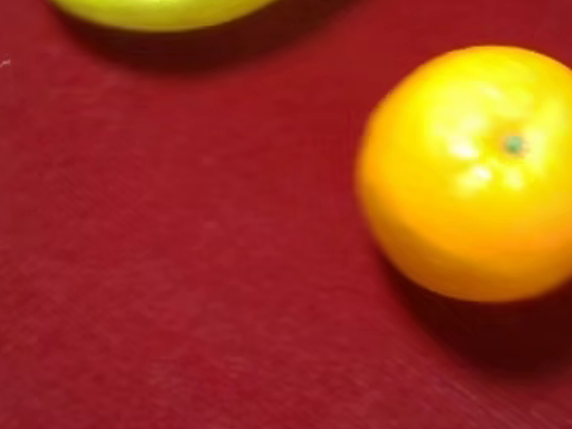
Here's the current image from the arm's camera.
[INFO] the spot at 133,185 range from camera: 35.0 cm
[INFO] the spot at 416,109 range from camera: 29.3 cm
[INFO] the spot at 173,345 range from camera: 34.1 cm
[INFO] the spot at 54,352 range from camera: 34.0 cm
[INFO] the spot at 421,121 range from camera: 29.0 cm
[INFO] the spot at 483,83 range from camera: 28.9 cm
